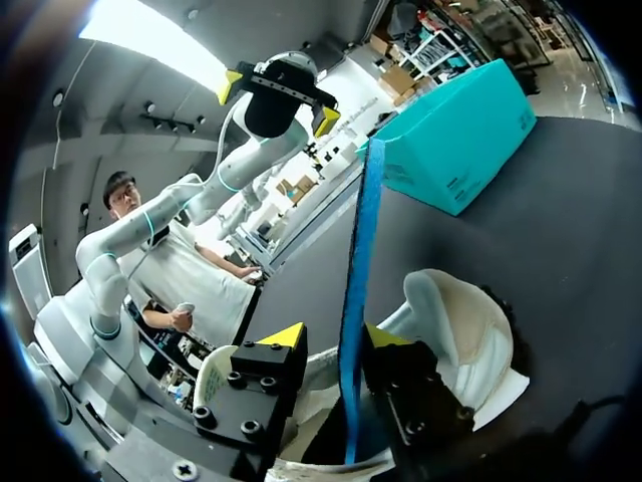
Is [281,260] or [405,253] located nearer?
[405,253]

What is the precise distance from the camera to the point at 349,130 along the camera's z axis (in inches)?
136.76

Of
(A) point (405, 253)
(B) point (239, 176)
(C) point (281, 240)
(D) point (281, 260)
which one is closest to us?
(A) point (405, 253)

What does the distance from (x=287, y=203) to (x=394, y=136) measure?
4.119m

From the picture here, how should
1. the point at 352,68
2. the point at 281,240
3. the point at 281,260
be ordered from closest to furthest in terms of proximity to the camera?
the point at 281,260
the point at 281,240
the point at 352,68

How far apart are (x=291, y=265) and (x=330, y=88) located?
4.480 meters

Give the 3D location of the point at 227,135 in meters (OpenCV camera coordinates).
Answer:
(-2.502, -2.604, 3.928)

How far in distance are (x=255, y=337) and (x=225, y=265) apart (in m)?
0.597

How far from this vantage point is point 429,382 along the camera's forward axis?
61 millimetres

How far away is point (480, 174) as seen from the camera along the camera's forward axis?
24.3 centimetres

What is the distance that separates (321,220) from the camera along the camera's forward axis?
118.7 cm

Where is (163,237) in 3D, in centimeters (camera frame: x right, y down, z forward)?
(-81.6, -4.7, 75.5)

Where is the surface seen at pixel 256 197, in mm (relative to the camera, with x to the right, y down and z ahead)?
(-644, -409, 1609)

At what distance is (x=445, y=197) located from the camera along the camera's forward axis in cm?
25.8

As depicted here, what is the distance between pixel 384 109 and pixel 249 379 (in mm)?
4838

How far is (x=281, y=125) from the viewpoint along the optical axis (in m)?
0.248

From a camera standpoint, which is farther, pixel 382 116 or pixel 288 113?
pixel 382 116

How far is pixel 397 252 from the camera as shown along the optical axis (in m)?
0.334

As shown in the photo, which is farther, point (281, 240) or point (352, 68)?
point (352, 68)

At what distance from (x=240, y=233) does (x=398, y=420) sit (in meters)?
2.199

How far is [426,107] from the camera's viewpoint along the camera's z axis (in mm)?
496

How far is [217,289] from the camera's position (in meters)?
0.807

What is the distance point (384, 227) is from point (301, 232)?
0.840 metres
